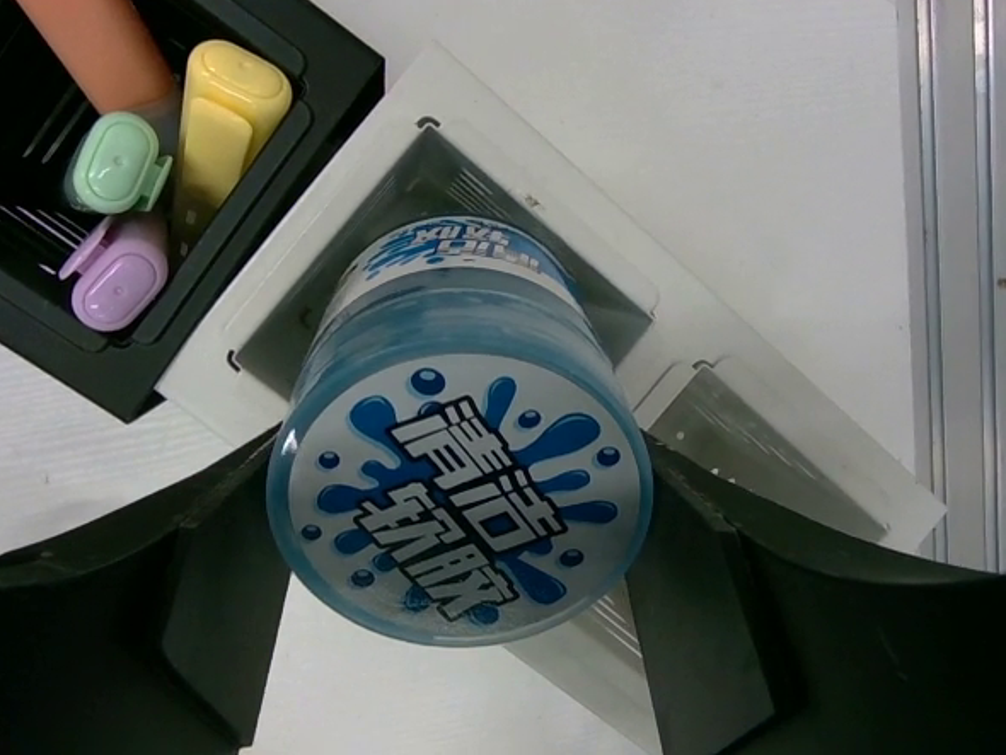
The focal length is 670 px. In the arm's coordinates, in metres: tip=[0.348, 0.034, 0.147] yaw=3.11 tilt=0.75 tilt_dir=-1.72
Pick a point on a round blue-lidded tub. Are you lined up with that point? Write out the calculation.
Round blue-lidded tub: at (461, 518)
Going straight down, the gripper lands at: (454, 437)
Gap right in the image ≈ -0.003 m
Gap up in the image ≈ -0.003 m
Image right, in the arm's axes = (cos(yaw), sin(yaw)) = (cos(3.11), sin(3.11)) = (-1.000, 0.032)
Image up, in the arm's axes = (-sin(yaw), cos(yaw)) = (-0.032, -1.000)
Move = gap right × image right + gap up × image up = -0.003 × (-1.000, 0.032) + (-0.003) × (-0.032, -1.000) = (0.003, 0.003) m
Goal = tip + move = (0.348, 0.034) + (0.003, 0.003) = (0.351, 0.037) m
Length of the move = √(0.003² + 0.003²) = 0.004 m
Lined up (within 0.02 m)? 0.004 < 0.02, so yes
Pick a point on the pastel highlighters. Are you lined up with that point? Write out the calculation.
Pastel highlighters: at (229, 116)
Going straight down, the gripper lands at: (454, 437)
Gap right in the image ≈ -0.049 m
Gap up in the image ≈ 0.072 m
Image right, in the arm's axes = (cos(yaw), sin(yaw)) = (cos(3.11), sin(3.11)) = (-1.000, 0.032)
Image up, in the arm's axes = (-sin(yaw), cos(yaw)) = (-0.032, -1.000)
Move = gap right × image right + gap up × image up = -0.049 × (-1.000, 0.032) + 0.072 × (-0.032, -1.000) = (0.047, -0.074) m
Goal = tip + move = (0.348, 0.034) + (0.047, -0.074) = (0.395, -0.040) m
Length of the move = √(0.047² + (-0.074)²) = 0.088 m
Lined up (within 0.02 m)? 0.088 ≥ 0.02, so no
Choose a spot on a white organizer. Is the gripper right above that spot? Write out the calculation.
White organizer: at (408, 106)
Going straight down, the gripper lands at: (454, 437)
Gap right in the image ≈ -0.008 m
Gap up in the image ≈ 0.076 m
Image right, in the arm's axes = (cos(yaw), sin(yaw)) = (cos(3.11), sin(3.11)) = (-1.000, 0.032)
Image up, in the arm's axes = (-sin(yaw), cos(yaw)) = (-0.032, -1.000)
Move = gap right × image right + gap up × image up = -0.008 × (-1.000, 0.032) + 0.076 × (-0.032, -1.000) = (0.006, -0.076) m
Goal = tip + move = (0.348, 0.034) + (0.006, -0.076) = (0.354, -0.042) m
Length of the move = √(0.006² + (-0.076)²) = 0.076 m
Lined up (within 0.02 m)? 0.076 ≥ 0.02, so no
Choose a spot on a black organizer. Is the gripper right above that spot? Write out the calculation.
Black organizer: at (317, 46)
Going straight down, the gripper lands at: (454, 437)
Gap right in the image ≈ -0.029 m
Gap up in the image ≈ 0.088 m
Image right, in the arm's axes = (cos(yaw), sin(yaw)) = (cos(3.11), sin(3.11)) = (-1.000, 0.032)
Image up, in the arm's axes = (-sin(yaw), cos(yaw)) = (-0.032, -1.000)
Move = gap right × image right + gap up × image up = -0.029 × (-1.000, 0.032) + 0.088 × (-0.032, -1.000) = (0.026, -0.089) m
Goal = tip + move = (0.348, 0.034) + (0.026, -0.089) = (0.374, -0.055) m
Length of the move = √(0.026² + (-0.089)²) = 0.093 m
Lined up (within 0.02 m)? 0.093 ≥ 0.02, so no
